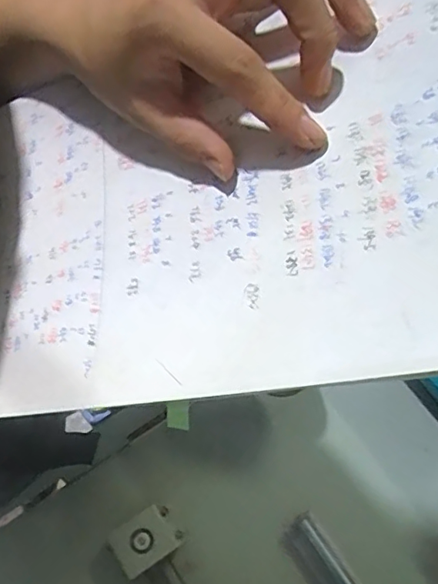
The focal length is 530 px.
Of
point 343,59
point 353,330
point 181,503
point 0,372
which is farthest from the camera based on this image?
point 181,503

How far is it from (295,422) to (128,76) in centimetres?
56.8

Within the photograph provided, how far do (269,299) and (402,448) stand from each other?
0.576 metres

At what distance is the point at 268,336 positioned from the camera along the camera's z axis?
216 mm

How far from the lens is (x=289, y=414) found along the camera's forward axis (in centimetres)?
72.5

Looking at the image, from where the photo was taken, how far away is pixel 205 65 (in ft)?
0.728

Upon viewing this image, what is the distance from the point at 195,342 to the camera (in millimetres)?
232

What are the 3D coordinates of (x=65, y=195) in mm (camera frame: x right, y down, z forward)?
(-87, -54, 304)

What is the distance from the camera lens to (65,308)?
10.93 inches

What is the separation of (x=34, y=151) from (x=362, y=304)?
0.752ft

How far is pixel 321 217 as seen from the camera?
219 mm

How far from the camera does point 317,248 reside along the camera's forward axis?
216mm

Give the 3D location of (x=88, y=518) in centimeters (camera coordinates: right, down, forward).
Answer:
(-17.0, 29.5, 66.9)

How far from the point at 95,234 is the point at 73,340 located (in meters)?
0.057

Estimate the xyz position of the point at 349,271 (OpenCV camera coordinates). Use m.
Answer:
(0.049, -0.007, 0.205)

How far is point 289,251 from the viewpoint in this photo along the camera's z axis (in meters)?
0.223

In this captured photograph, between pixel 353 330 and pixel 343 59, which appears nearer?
pixel 353 330

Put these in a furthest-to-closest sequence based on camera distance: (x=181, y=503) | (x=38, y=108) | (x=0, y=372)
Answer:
1. (x=181, y=503)
2. (x=38, y=108)
3. (x=0, y=372)

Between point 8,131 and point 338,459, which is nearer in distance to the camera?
point 8,131

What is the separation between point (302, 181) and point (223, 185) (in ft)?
0.125

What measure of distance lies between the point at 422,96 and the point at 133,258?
5.59 inches

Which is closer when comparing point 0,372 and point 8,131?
point 0,372

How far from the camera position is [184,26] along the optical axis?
221 mm
